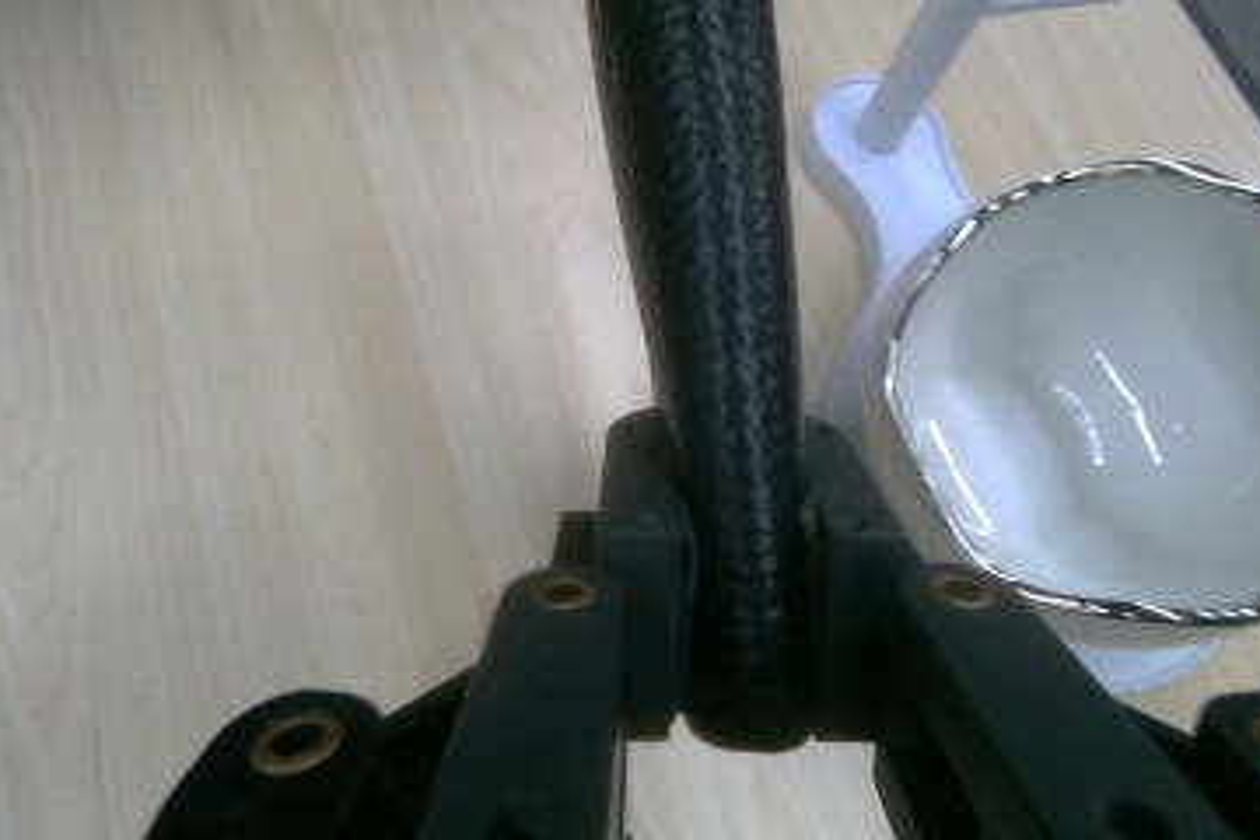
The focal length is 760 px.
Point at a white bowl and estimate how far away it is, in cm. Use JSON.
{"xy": [1121, 418], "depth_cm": 24.7}
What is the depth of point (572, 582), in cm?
7.2
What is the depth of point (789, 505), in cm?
8.5
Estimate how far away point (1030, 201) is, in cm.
21.3
